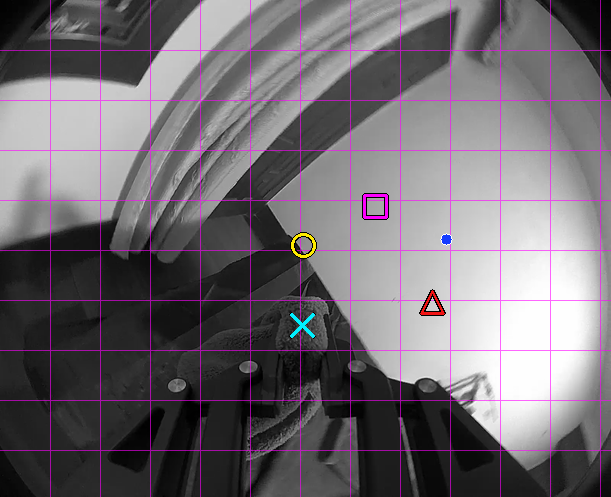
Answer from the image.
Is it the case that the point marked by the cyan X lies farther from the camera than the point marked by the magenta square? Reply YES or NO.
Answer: NO
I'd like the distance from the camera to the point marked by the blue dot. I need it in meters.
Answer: 1.38 m
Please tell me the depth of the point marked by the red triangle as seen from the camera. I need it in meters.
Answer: 1.51 m
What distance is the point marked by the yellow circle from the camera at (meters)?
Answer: 1.89 m
